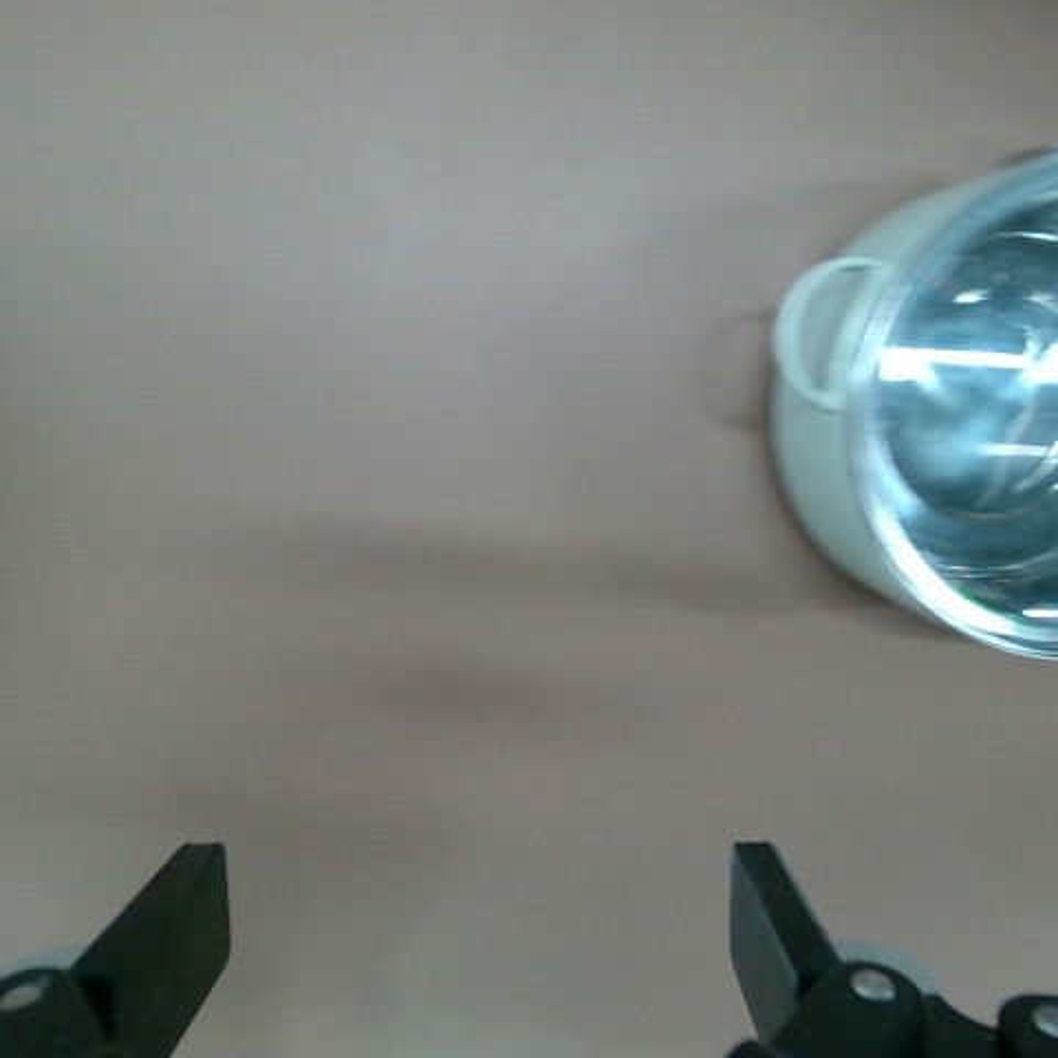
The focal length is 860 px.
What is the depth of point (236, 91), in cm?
48.3
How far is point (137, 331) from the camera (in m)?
0.505
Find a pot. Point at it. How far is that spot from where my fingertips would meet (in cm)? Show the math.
Where the fingertips would meet: at (482, 861), depth ~ 16.4 cm
Pot: at (860, 519), depth ~ 41.2 cm
Forward = object depth - fingertip depth = 41.2 - 16.4 = 24.8 cm
Right of the fingertips ~ 16.7 cm
Down from the fingertips ~ -7.2 cm
Total distance = sqrt(forward**2 + right**2 + down**2) = sqrt(24.8**2 + 16.7**2 + (-7.2)**2) = 30.8 cm
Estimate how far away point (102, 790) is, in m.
0.562
